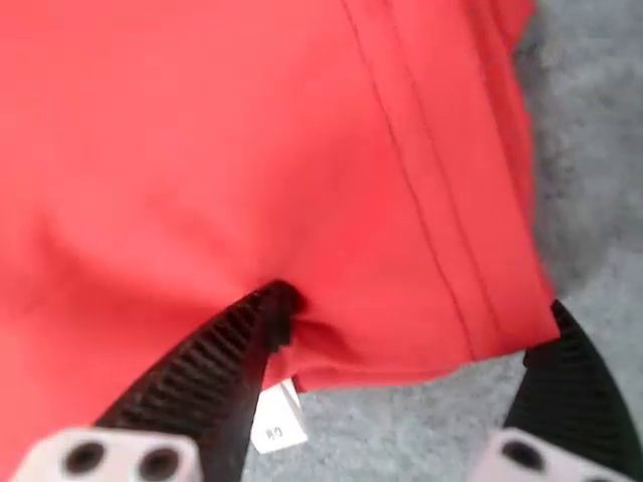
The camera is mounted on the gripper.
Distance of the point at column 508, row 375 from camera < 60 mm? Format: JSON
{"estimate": false}
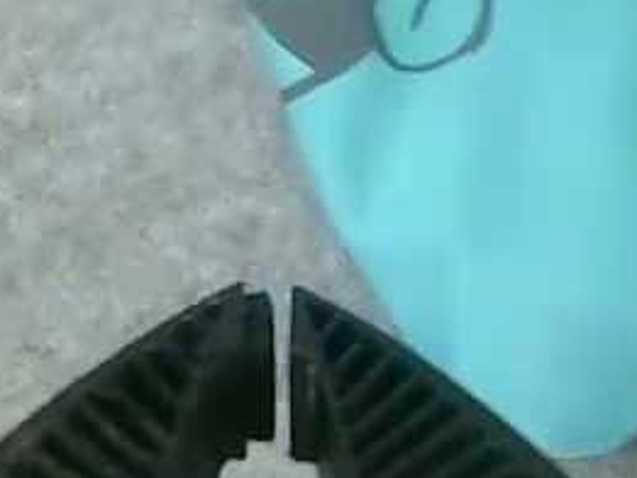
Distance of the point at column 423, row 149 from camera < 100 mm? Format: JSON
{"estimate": false}
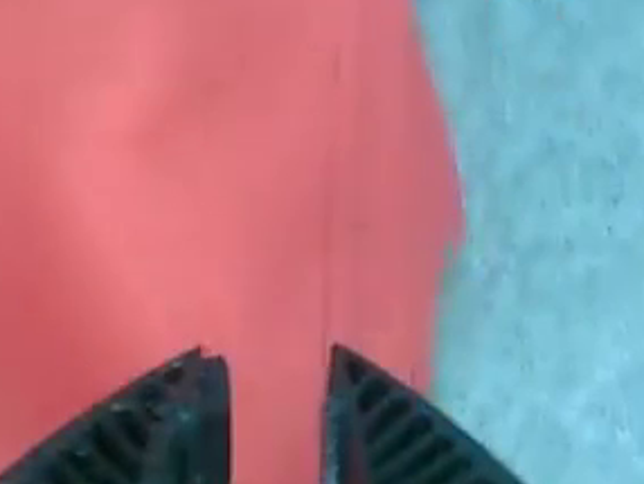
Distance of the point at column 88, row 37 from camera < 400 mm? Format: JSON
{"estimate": true}
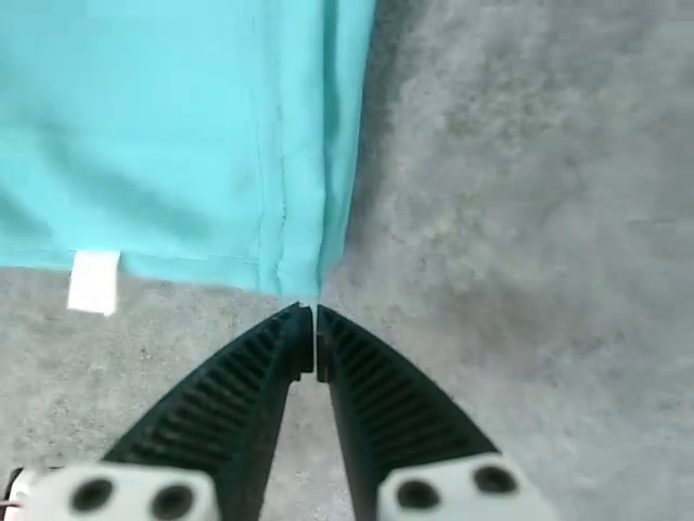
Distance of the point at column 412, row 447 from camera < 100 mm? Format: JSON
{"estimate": true}
